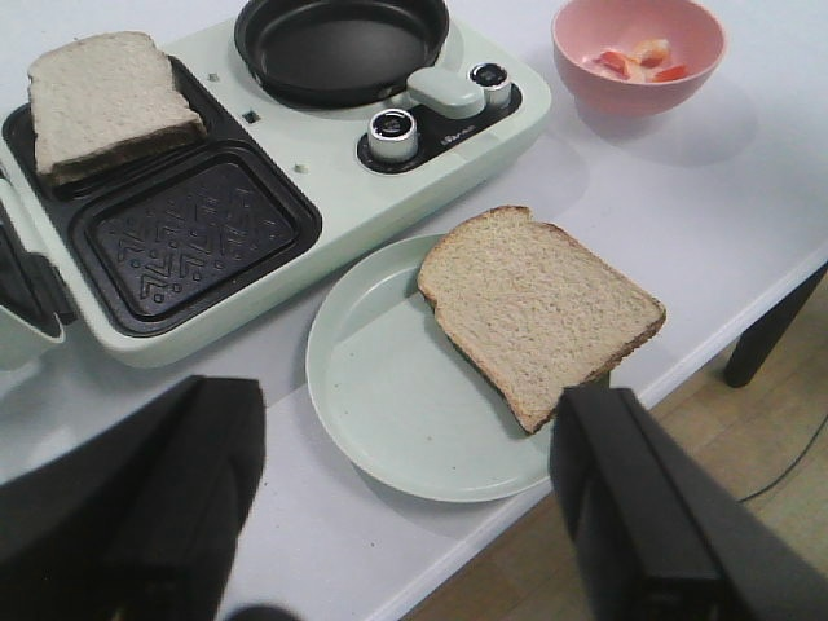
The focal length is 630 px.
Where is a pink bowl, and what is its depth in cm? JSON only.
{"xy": [588, 26], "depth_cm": 54.7}
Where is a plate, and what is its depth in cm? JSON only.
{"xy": [404, 406], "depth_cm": 38.6}
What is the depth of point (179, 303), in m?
0.367
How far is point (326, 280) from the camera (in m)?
0.442
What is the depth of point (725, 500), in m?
0.081
